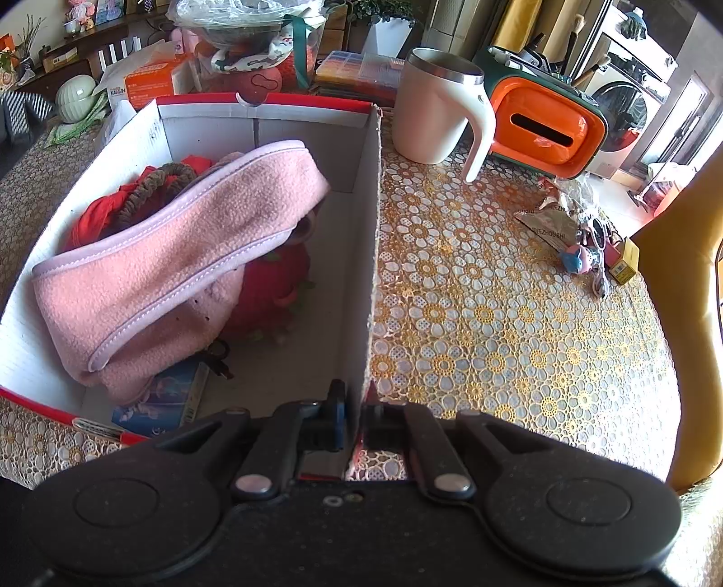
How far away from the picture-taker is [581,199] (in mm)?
368

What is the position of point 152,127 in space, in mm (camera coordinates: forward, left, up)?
(238, 190, 169)

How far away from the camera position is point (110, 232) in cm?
17.2

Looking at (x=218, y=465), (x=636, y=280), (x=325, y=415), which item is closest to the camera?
(x=218, y=465)

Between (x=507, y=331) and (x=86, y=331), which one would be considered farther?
(x=507, y=331)

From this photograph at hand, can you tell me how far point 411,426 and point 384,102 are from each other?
0.49m

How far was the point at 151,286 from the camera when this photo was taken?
148mm

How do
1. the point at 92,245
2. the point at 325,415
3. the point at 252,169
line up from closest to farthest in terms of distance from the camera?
the point at 325,415 < the point at 92,245 < the point at 252,169

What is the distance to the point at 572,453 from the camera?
0.193 feet

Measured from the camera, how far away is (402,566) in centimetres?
3.8

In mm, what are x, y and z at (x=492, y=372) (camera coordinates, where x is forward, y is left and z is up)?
(266, -115, -54)

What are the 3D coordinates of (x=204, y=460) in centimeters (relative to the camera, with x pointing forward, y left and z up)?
(6.0, 3.2, -3.2)

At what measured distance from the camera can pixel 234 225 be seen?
0.549 feet

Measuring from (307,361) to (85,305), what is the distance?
158mm

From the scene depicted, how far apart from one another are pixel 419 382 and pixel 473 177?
0.26 meters

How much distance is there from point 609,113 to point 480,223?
1723 mm

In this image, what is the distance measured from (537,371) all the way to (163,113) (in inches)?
16.63

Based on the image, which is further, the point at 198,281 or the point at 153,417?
the point at 153,417

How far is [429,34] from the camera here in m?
1.22

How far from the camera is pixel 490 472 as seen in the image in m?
0.06

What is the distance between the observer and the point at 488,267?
1.053ft

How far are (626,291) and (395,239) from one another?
329mm
